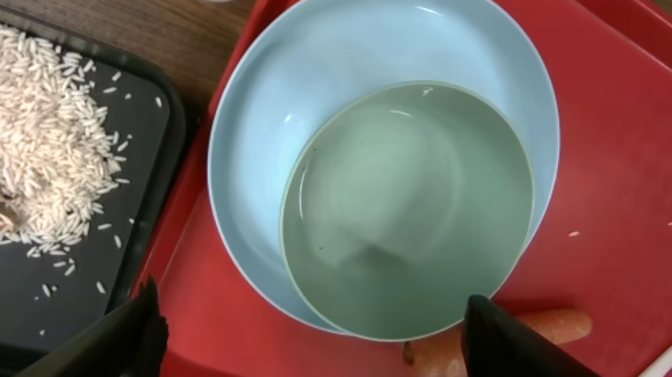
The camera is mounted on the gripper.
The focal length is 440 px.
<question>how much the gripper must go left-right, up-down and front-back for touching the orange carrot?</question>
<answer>6.3 cm right, 12.2 cm down, 9.4 cm forward</answer>
